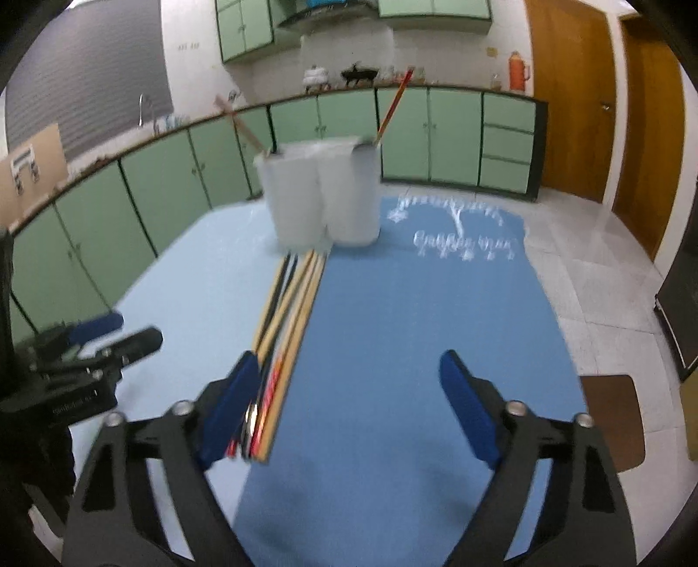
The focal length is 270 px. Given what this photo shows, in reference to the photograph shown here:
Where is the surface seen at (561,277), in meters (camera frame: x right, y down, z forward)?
(0.985, -0.036, 0.957)

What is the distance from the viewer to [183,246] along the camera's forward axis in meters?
0.403

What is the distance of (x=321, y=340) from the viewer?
0.736ft

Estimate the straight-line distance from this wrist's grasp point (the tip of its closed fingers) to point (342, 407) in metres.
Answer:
0.068

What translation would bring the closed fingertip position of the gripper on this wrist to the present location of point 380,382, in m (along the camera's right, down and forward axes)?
(0.022, 0.035, 0.059)

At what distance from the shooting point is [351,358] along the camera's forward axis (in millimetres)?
207

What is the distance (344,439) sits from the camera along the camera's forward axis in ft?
0.512

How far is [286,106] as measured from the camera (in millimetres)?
1769

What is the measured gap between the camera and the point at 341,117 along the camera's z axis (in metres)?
1.713

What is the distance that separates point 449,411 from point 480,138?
1.858 meters

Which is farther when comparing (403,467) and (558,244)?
(558,244)

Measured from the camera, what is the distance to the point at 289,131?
1.916 meters

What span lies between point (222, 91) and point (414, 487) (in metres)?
2.887

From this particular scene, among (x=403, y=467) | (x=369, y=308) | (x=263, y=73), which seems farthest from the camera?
(x=263, y=73)

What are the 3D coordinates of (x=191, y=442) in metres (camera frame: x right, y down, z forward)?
(-0.044, 0.044, 0.056)

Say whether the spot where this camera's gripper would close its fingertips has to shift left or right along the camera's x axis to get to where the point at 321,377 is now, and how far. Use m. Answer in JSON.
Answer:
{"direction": "left", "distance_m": 0.023}

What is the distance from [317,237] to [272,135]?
2.123 m

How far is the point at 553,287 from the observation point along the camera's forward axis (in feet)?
3.018

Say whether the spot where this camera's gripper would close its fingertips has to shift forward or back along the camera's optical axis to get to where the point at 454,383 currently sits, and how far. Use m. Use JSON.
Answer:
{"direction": "back", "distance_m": 0.038}

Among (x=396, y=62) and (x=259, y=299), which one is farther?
(x=396, y=62)

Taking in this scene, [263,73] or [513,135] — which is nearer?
[513,135]

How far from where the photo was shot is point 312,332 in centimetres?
23.2

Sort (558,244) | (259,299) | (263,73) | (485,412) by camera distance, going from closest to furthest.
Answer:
(485,412), (259,299), (558,244), (263,73)

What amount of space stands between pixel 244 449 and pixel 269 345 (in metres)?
0.092

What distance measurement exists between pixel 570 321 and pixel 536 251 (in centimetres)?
48.2

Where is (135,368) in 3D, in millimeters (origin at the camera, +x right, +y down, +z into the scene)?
(-229, 89, 208)

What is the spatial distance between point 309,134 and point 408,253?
6.565 feet
